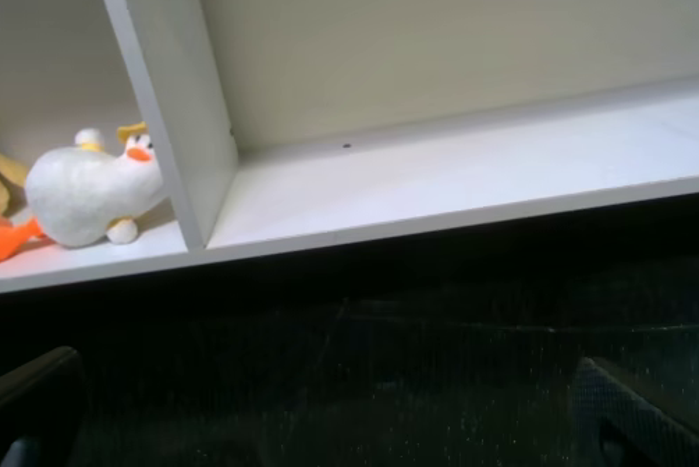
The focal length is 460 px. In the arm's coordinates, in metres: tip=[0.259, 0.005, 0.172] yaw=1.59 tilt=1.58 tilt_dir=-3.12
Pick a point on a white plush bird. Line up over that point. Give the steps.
White plush bird: at (98, 194)
Going straight down, the gripper lands: below the picture
Gap right in the picture ~ -0.162 m
Gap up in the picture ~ 0.226 m
Picture right, in the arm's axes = (cos(yaw), sin(yaw)) = (cos(1.59), sin(1.59)) = (-0.019, 1.000)
Picture up, in the arm's axes = (-sin(yaw), cos(yaw)) = (-1.000, -0.019)
Move = gap right * picture right + gap up * picture up = -0.162 * (-0.019, 1.000) + 0.226 * (-1.000, -0.019) = (-0.223, -0.166) m
Goal = tip + move = (0.259, 0.005) + (-0.223, -0.166) = (0.036, -0.161) m
Length of the move = sqrt((-0.223)**2 + (-0.166)**2) = 0.278 m
Lined up before the move (within 0.02 m)? 0.278 >= 0.02, so no
